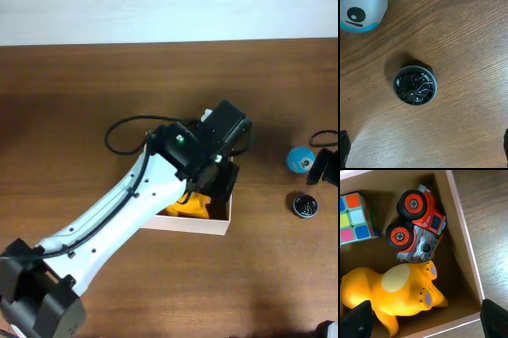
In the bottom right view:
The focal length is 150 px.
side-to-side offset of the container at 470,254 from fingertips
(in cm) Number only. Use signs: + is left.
-4.5

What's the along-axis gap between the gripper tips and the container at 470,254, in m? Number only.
0.076

